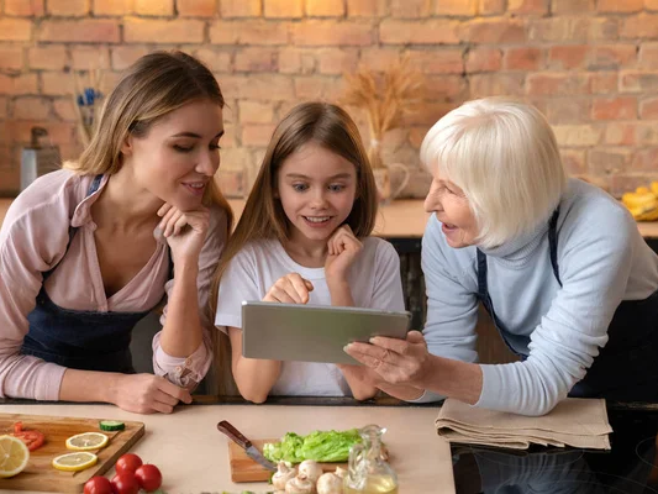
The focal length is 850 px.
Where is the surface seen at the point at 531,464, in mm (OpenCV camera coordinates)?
(346, 373, 1461)

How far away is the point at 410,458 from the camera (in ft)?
4.86

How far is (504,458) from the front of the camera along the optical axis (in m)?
1.49

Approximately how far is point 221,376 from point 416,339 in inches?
31.3

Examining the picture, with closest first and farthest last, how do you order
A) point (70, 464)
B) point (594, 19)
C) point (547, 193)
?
point (70, 464) < point (547, 193) < point (594, 19)

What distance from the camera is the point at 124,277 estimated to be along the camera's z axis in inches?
81.1

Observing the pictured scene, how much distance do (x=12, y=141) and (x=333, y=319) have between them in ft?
9.11

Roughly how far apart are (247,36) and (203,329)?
192 cm

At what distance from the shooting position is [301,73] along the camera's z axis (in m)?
3.63

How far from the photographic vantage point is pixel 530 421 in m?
1.60

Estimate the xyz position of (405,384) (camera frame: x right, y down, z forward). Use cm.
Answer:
(15, 27, 168)

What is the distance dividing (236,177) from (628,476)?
8.45ft

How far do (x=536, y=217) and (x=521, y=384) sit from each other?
1.06ft

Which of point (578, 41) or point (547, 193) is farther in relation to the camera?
point (578, 41)

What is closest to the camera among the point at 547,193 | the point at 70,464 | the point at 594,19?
the point at 70,464

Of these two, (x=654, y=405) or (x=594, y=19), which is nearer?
(x=654, y=405)

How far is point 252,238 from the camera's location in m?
2.08

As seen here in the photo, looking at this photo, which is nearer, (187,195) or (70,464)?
(70,464)

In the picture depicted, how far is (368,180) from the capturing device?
6.82ft

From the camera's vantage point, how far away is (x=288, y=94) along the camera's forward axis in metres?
3.65

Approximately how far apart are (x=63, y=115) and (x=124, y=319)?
196 cm

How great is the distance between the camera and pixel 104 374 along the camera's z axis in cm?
177

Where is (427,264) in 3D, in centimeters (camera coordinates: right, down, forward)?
(22, 4, 191)
